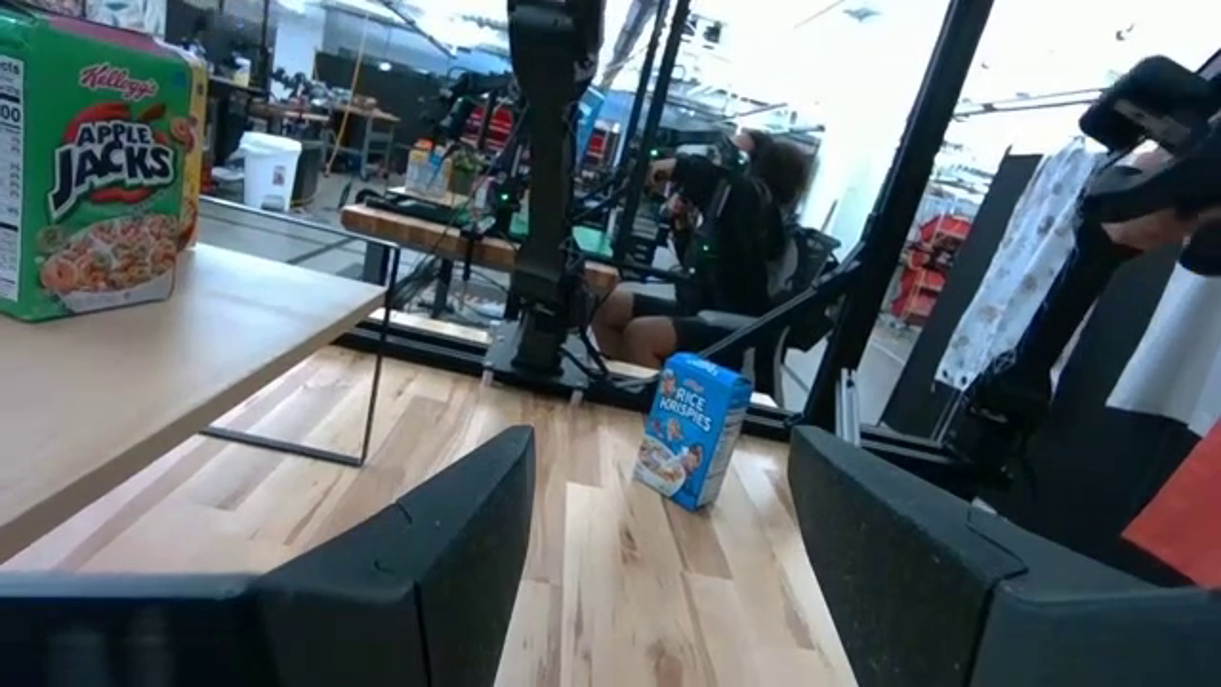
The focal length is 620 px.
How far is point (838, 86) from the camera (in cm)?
448.1
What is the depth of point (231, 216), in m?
4.241
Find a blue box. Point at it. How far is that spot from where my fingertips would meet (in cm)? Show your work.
Where the fingertips would meet: at (671, 456), depth ~ 11.0 cm
Blue box: at (691, 432), depth ~ 54.8 cm
Ahead = object depth - fingertip depth = 54.8 - 11.0 = 43.8 cm
Right of the fingertips ~ 5.8 cm
Down from the fingertips ~ 5.5 cm
Straight-line distance = sqrt(ahead**2 + right**2 + down**2) = sqrt(43.8**2 + 5.8**2 + 5.5**2) = 44.5 cm
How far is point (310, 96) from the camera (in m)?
4.710
